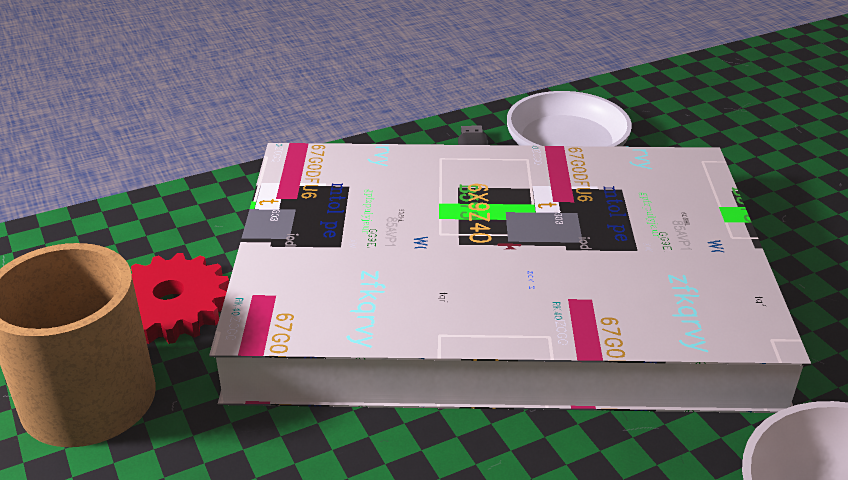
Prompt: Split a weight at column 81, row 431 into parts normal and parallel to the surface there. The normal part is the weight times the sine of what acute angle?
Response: Roughly 0 deg

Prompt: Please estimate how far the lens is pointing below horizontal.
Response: Roughly 37 deg

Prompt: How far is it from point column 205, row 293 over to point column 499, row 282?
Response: Roughly 5 inches

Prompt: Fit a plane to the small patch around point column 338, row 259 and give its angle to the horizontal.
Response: Roughly 0 deg

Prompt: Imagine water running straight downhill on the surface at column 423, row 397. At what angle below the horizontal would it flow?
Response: Roughly 90 deg

